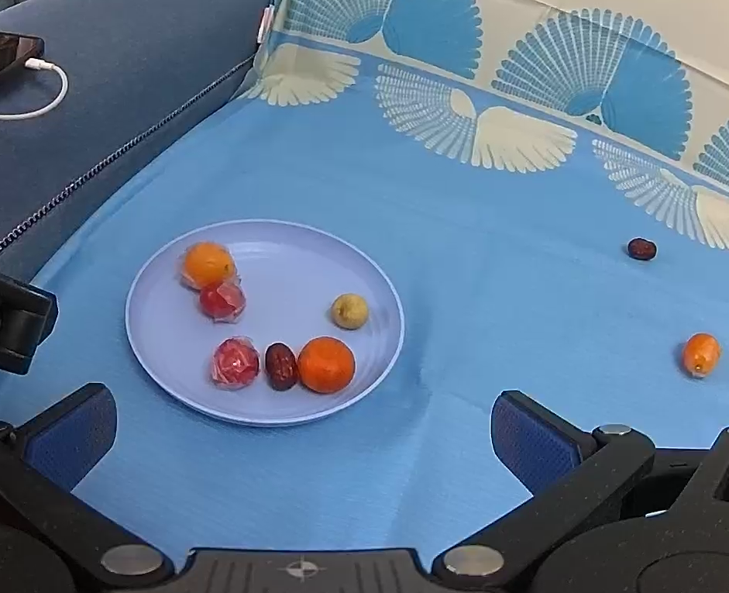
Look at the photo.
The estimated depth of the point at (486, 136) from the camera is 27.0in.
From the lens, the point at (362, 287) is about 18.0in away.
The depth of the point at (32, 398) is 13.3in.
